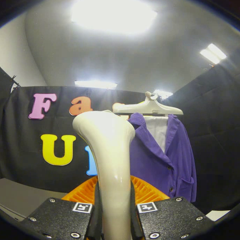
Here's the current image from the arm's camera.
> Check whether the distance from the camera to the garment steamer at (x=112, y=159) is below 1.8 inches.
No
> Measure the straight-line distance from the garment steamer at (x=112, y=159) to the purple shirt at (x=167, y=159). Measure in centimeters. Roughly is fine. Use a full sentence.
A string stretched from the garment steamer at (x=112, y=159) to the purple shirt at (x=167, y=159) would measure 36 centimeters.
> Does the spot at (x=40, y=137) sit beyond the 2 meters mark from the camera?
No
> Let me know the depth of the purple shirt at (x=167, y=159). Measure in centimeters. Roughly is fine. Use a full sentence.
The purple shirt at (x=167, y=159) has a depth from the camera of 39 centimeters.
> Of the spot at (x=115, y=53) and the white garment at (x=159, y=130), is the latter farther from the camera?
No
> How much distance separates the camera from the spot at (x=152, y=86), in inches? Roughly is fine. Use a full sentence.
From where the picture was taken, the spot at (x=152, y=86) is about 126 inches away.
